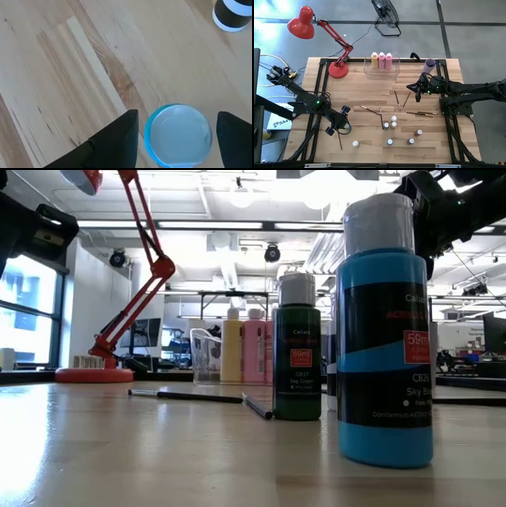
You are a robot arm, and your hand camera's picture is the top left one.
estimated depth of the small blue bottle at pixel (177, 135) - 104 millimeters
